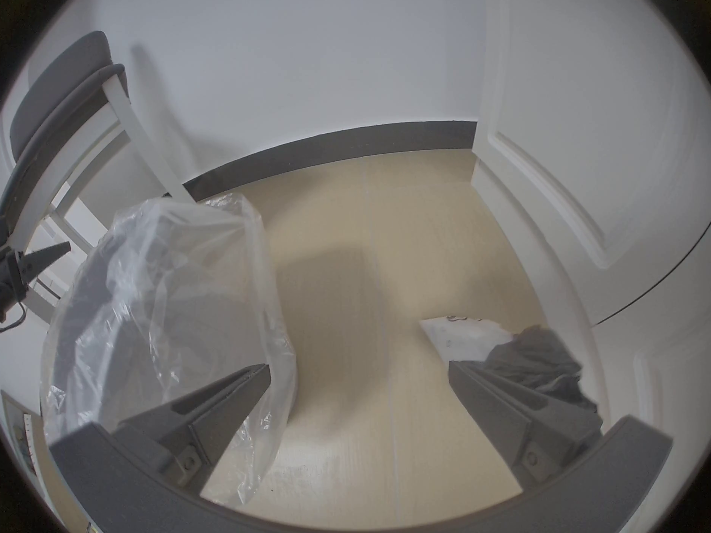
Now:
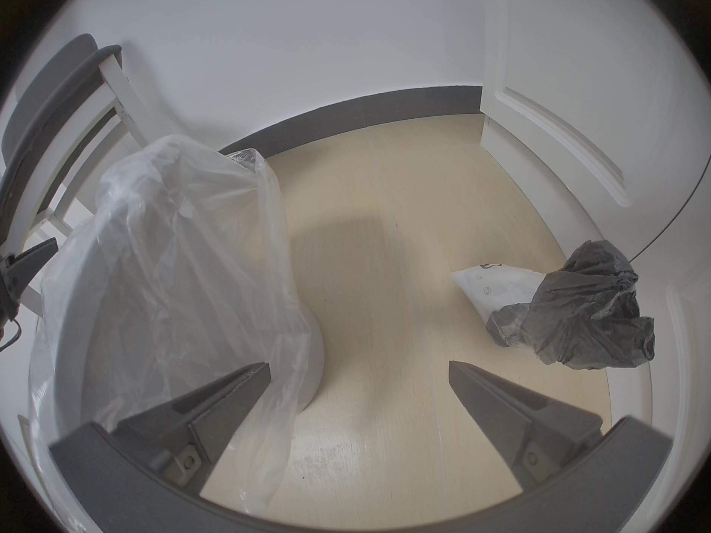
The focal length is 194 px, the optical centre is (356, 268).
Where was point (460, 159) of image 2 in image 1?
[449, 199]
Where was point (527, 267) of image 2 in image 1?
[497, 318]
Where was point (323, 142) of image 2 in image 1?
[320, 169]
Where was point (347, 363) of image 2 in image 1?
[318, 393]
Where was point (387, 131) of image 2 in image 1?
[382, 163]
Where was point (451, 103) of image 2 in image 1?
[447, 138]
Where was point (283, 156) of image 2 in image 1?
[280, 178]
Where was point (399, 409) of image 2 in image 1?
[361, 439]
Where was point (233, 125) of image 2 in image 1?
[234, 143]
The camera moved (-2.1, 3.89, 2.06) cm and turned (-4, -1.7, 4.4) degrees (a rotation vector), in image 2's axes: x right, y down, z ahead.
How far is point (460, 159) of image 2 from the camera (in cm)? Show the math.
Same point in image 1: (449, 199)
Lens distortion: too large to triangulate
Depth ≈ 36.0 cm
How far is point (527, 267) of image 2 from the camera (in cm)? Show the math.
Same point in image 1: (497, 318)
Lens distortion: too large to triangulate
Depth ≈ 23.0 cm
